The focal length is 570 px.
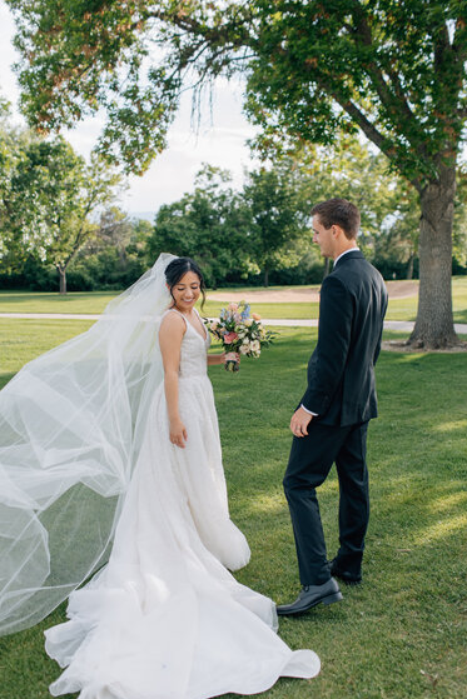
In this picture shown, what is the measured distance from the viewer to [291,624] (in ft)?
11.2

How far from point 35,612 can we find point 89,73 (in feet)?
44.5

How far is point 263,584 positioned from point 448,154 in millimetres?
10536

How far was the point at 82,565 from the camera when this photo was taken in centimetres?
389

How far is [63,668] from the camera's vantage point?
9.88ft

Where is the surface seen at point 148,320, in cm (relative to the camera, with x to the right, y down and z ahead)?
(-63, -21, 424)

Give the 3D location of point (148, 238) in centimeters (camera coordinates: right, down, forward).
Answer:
(-582, -761, 3931)

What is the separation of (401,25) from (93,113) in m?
7.67

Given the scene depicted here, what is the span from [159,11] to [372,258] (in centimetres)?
3701

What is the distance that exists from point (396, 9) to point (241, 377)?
7612mm

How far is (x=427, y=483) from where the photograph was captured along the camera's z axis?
559 centimetres

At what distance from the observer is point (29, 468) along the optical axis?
4103mm

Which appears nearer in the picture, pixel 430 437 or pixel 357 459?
pixel 357 459

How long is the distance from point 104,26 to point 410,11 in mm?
6530

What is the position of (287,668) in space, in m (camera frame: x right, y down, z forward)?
(0.28, 1.64, 2.94)

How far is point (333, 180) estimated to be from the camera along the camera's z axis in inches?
1509

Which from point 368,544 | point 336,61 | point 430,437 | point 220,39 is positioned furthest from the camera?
point 220,39

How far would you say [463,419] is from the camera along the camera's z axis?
7.85 m

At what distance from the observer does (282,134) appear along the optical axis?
1501 cm

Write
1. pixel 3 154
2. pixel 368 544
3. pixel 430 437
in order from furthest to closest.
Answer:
pixel 3 154 → pixel 430 437 → pixel 368 544

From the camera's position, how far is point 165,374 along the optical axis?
3736 millimetres

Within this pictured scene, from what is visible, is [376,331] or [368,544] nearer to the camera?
[376,331]

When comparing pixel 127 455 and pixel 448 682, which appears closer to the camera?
pixel 448 682
